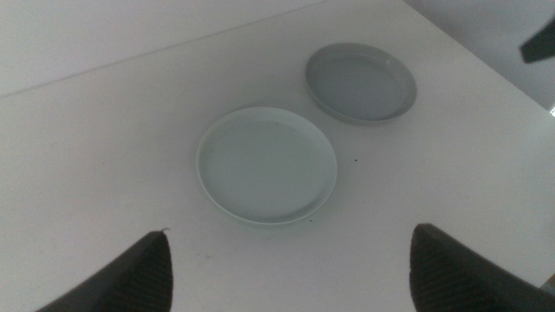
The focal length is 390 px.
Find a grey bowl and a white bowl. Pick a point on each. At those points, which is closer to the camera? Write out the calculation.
Grey bowl: pixel (361, 82), depth: about 65.8 cm
White bowl: pixel (266, 163), depth: about 53.7 cm
Depths: 53.7 < 65.8
Closer to the camera: white bowl
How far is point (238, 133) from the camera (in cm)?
56.2
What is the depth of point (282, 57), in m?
0.677
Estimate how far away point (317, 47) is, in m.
0.703
